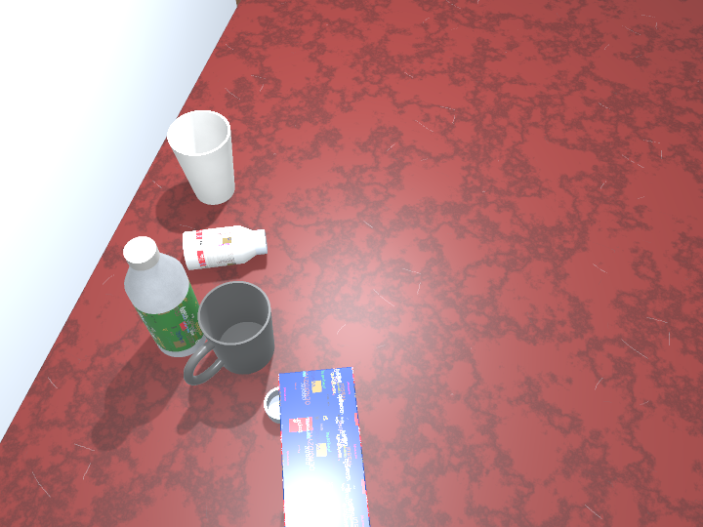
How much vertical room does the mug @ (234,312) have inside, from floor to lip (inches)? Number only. 3.2
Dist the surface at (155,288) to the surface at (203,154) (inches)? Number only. 7.9
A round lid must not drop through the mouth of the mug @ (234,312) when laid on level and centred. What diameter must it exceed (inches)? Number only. 2.7
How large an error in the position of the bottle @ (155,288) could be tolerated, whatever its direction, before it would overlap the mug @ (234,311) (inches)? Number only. 0.4
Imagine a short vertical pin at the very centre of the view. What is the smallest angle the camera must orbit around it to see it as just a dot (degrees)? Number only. 33
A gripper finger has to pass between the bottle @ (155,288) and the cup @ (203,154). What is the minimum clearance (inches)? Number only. 5.8
